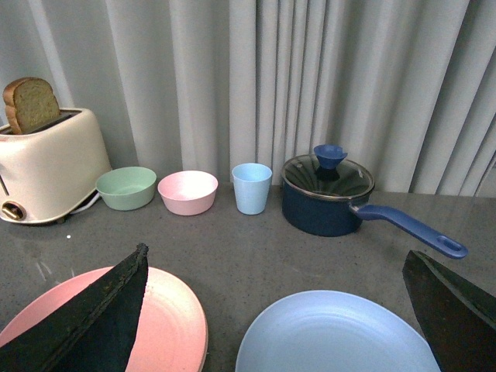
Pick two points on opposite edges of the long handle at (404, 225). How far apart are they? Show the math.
Physical span: about 16.3 cm
Opposite edges: (361, 206), (467, 252)
Apparent span = sqrt((467 - 361)^2 + (252 - 206)^2) = 116 px
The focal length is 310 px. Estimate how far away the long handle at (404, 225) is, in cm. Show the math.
Distance from the camera = focal length * physical span / apparent span = 310 * 16.3 / 116 = 43.6 cm
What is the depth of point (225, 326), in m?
0.39
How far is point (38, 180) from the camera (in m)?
0.51
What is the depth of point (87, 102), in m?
0.65
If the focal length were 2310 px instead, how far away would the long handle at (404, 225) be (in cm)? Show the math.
Distance from the camera = focal length * physical span / apparent span = 2310 * 16.3 / 116 = 324.6 cm
